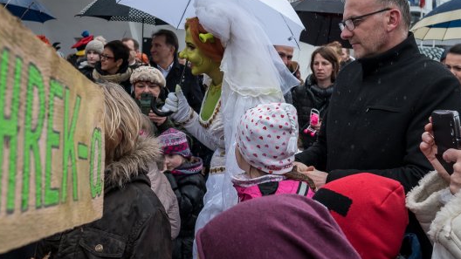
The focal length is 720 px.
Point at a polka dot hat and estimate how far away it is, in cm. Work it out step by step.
Position in the image: (269, 137)
Edge pixels: (269, 104), (269, 173)
Apparent span = 173 - 104 = 69 px
Real span ≈ 17.6 cm
Distance = focal length · real span / apparent span = 720 · 17.6 / 69 = 183.7 cm
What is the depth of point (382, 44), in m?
2.02
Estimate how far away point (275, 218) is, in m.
1.19
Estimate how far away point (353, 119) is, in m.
2.02
